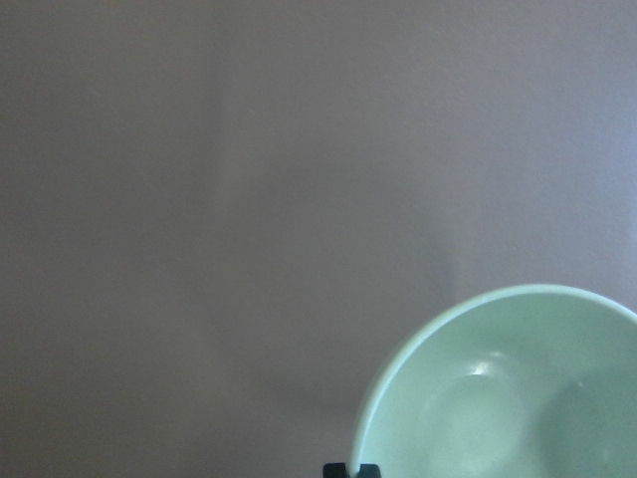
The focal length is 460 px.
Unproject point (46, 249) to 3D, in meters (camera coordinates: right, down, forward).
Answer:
(-0.129, 0.004, 0.219)

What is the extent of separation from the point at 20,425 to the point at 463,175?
260 mm

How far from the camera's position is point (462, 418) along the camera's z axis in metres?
0.199

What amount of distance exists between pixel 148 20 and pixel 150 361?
0.169 meters

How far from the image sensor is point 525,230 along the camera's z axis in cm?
27.3

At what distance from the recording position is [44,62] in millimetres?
219

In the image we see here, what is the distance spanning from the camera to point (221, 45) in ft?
0.773

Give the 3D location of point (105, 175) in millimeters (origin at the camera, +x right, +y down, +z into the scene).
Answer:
(-104, -32, 225)

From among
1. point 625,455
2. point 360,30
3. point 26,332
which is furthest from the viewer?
point 360,30

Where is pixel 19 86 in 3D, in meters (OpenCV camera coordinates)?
(-0.141, -0.073, 0.216)

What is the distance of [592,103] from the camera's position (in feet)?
0.926

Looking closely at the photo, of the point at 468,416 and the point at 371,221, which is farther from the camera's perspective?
the point at 371,221

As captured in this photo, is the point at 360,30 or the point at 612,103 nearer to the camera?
the point at 360,30

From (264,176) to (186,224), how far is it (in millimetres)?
46

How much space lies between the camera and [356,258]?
252 millimetres

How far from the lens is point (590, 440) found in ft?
0.636

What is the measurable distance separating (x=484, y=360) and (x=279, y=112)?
0.512 ft

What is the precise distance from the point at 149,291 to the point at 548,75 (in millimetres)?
257

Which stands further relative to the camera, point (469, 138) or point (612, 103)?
point (612, 103)

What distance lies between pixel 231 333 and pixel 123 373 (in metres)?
0.055

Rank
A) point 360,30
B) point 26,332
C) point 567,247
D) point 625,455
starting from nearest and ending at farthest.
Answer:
point 625,455, point 26,332, point 360,30, point 567,247

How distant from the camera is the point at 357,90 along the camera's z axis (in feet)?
0.823

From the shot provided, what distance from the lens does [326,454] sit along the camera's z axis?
0.249 meters
